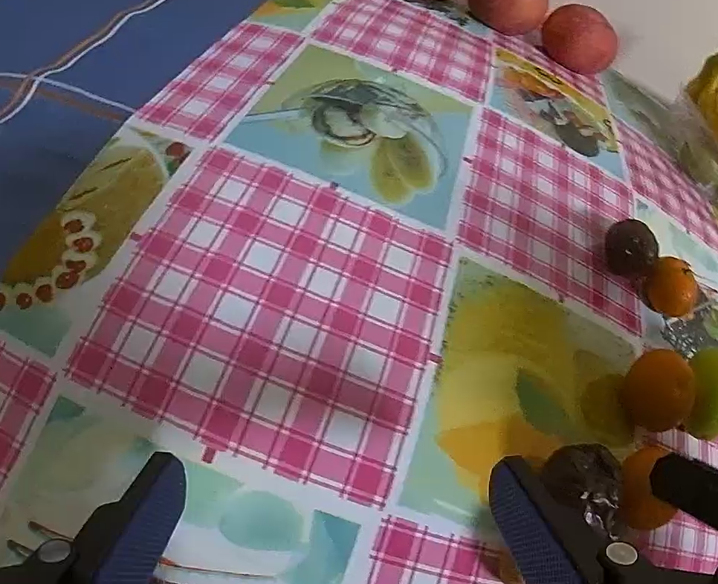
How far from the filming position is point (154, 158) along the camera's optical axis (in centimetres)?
18.7

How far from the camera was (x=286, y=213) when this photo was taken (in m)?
0.189

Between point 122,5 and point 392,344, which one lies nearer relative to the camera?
point 392,344

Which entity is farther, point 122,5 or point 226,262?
point 122,5

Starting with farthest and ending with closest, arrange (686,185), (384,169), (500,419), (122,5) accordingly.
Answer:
1. (686,185)
2. (122,5)
3. (384,169)
4. (500,419)

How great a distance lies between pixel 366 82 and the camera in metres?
0.254

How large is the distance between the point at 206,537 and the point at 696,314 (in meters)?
0.305

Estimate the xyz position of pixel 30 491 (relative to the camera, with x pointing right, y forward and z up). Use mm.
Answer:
(-105, 108, -62)

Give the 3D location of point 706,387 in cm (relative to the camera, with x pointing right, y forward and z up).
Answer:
(17.7, 17.8, -4.3)

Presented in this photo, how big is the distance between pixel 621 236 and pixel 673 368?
8.0 centimetres

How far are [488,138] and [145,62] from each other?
0.208 metres

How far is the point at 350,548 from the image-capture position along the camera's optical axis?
0.428 feet

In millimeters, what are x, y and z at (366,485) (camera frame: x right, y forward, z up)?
(3, 142, -64)

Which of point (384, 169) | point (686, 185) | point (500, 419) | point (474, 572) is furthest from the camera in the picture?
point (686, 185)

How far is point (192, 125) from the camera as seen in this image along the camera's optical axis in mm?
203

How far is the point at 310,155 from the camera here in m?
0.211

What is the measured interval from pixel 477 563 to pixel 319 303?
0.370 feet

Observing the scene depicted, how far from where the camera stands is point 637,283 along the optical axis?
23.8cm

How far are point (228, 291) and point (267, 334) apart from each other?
2.2 centimetres

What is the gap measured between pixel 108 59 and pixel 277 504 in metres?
0.257

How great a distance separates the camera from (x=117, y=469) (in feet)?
0.401

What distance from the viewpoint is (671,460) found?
0.435 ft

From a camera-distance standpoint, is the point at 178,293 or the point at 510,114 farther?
the point at 510,114
